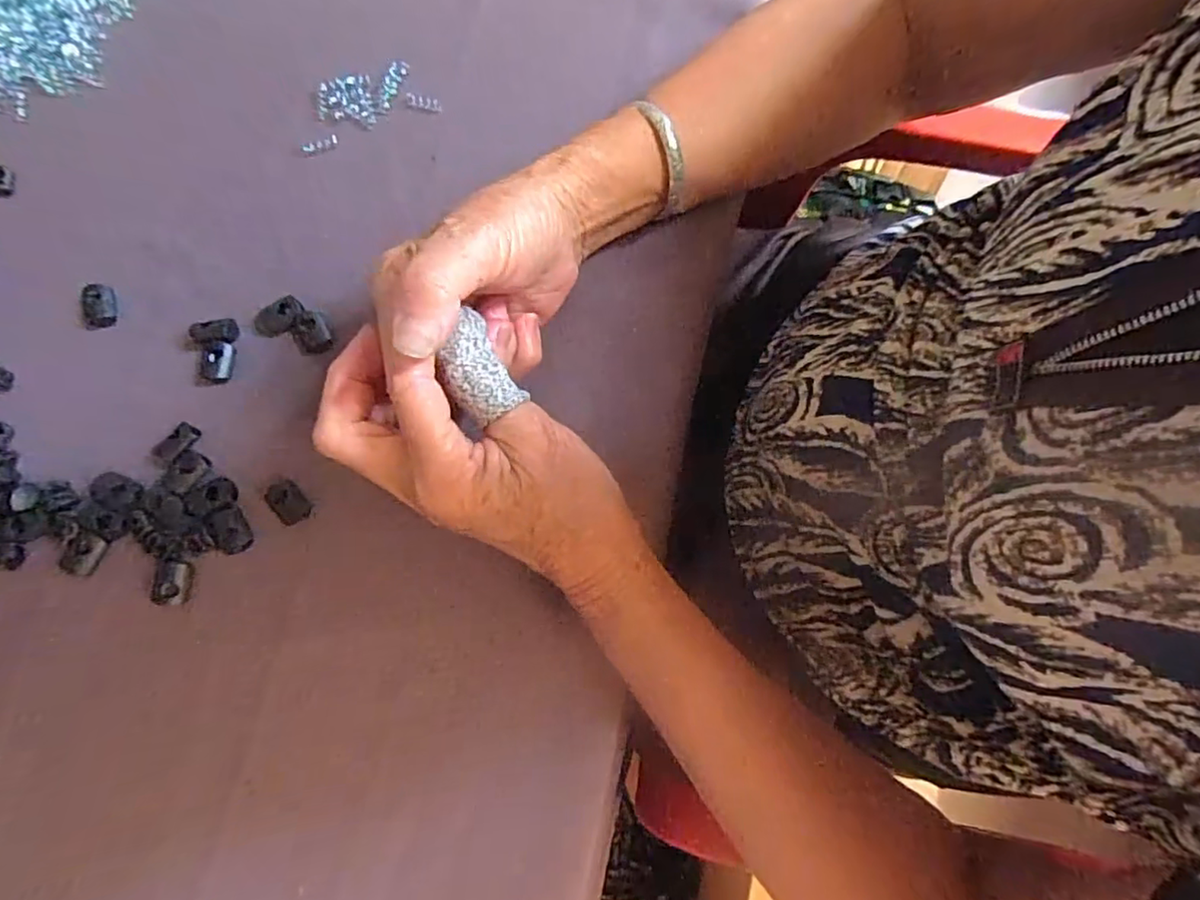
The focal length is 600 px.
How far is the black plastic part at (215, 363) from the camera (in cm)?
30.7
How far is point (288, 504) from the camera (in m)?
0.289
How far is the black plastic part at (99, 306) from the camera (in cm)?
31.2
